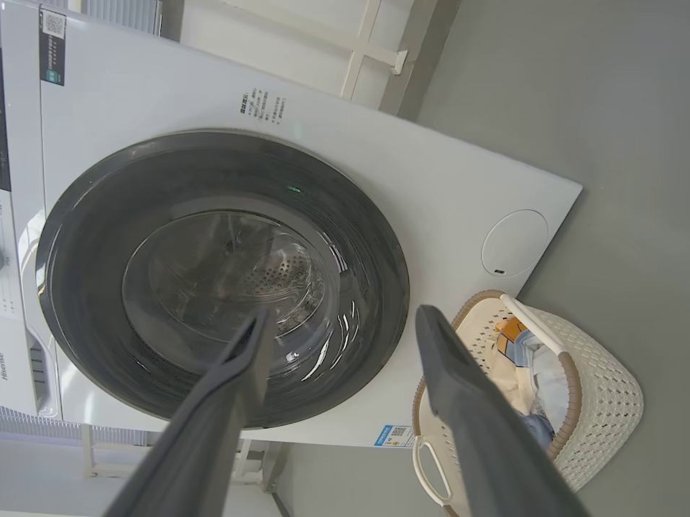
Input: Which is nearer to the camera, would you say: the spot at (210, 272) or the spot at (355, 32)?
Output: The spot at (210, 272).
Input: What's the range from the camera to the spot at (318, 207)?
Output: Around 39.3 cm.
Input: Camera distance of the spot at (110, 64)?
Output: Around 32.8 cm.
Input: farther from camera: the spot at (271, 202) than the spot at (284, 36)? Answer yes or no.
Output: No.
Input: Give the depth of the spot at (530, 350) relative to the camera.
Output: Around 43.9 cm.
